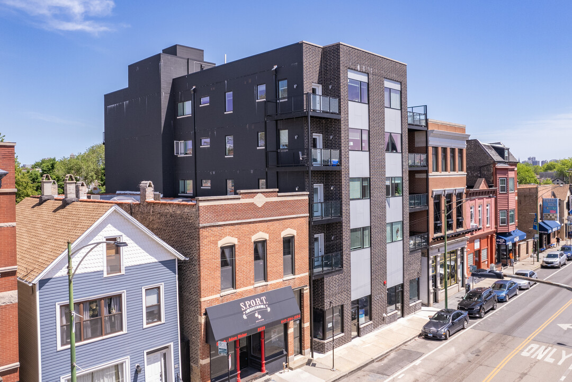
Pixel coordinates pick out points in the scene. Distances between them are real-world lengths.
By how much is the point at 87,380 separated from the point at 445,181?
32.0m

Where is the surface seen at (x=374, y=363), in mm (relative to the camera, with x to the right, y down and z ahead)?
(5037, 9846, 24812)

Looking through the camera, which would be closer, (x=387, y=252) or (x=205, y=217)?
(x=205, y=217)

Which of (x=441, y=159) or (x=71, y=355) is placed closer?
(x=71, y=355)

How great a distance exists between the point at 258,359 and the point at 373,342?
27.5 feet

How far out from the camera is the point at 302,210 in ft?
84.4

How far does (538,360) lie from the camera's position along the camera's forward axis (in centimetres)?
2431

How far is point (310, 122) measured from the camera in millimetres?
25906

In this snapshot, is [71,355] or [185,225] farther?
[185,225]

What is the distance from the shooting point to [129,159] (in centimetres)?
3950

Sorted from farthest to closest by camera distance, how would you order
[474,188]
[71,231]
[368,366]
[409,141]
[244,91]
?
[474,188]
[409,141]
[244,91]
[368,366]
[71,231]

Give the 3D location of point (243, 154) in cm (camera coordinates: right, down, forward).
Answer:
(-300, -256, 3061)

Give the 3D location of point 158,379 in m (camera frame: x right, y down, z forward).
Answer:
(-6.04, 8.89, 20.52)

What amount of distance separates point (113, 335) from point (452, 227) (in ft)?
104

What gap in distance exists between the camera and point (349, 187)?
28.3m

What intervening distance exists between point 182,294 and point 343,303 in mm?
10684

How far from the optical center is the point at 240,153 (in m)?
30.8

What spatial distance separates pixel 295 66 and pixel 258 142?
5688 millimetres

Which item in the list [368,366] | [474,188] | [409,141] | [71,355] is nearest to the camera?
[71,355]

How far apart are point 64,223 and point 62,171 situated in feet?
184

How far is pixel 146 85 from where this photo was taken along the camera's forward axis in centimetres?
3709

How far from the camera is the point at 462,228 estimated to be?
42.0 m

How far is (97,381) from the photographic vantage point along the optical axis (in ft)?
61.1
